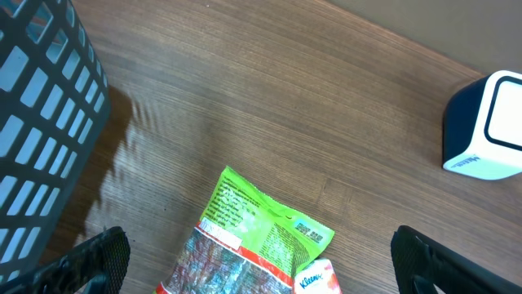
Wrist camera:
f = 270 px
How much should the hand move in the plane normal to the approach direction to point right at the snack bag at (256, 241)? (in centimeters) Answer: Left 0.4 cm, down 13.3 cm.
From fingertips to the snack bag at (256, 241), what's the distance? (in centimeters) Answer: ~18.6 cm.
